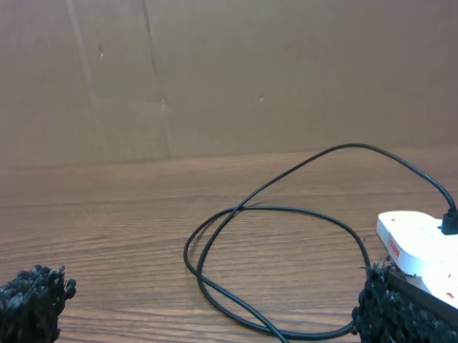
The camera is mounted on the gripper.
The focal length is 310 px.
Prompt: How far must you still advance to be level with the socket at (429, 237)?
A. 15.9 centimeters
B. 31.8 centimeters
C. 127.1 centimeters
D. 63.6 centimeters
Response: A

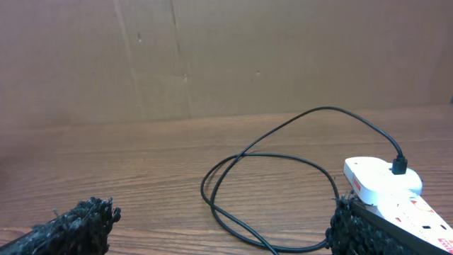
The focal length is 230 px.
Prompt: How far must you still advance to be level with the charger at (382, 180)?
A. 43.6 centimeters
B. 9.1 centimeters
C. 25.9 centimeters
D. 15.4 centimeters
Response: D

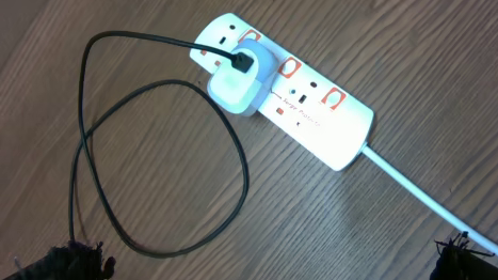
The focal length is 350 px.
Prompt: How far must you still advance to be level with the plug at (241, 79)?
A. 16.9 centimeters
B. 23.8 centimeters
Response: B

